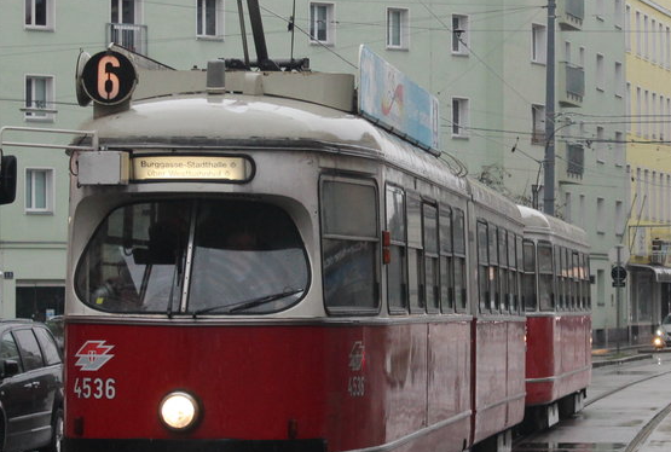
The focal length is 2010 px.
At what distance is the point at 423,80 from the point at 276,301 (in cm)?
5566

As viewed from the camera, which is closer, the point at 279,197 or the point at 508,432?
the point at 279,197

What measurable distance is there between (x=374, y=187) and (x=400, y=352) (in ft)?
4.63

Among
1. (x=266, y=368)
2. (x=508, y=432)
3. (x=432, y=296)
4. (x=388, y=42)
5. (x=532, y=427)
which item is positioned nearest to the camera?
(x=266, y=368)

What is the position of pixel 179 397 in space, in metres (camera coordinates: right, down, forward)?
(-0.93, 1.03, 12.14)

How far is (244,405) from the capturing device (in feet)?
39.7

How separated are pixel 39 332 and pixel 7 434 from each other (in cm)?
208

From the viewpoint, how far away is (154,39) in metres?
62.6

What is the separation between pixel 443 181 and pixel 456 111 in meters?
53.0

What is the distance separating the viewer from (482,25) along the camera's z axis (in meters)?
69.7

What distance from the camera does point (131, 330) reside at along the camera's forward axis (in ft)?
40.3

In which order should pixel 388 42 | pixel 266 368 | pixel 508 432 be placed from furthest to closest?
pixel 388 42 > pixel 508 432 > pixel 266 368

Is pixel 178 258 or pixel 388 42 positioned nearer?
pixel 178 258

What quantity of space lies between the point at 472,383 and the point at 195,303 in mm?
6417

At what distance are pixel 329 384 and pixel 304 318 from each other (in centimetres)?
45

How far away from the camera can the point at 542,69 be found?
74.2 meters

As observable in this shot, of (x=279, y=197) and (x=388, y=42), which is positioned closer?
(x=279, y=197)

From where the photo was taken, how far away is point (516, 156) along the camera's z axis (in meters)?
71.7

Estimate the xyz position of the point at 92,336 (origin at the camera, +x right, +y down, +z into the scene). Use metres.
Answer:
(-1.48, 0.67, 12.37)

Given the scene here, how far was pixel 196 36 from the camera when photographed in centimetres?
6322

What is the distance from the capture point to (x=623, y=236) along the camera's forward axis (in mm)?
78572

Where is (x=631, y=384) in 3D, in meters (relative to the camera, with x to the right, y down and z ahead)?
(6.17, 3.32, 41.63)

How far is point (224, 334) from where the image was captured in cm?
1217
